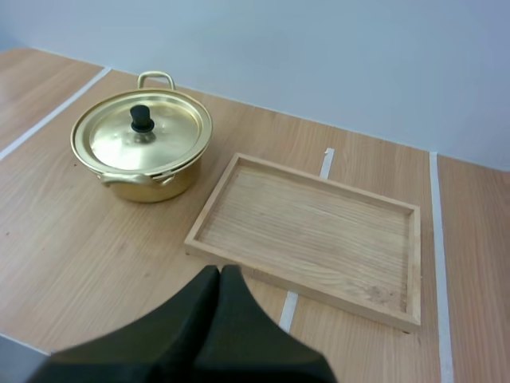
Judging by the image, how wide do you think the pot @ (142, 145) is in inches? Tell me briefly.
6.5 in or so.
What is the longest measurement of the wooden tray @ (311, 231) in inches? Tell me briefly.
Around 10.3 in long.
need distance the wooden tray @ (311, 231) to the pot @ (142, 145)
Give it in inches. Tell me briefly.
Straight line: 9.0 in.
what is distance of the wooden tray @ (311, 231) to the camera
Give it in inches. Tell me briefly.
Estimated at 15.1 in.
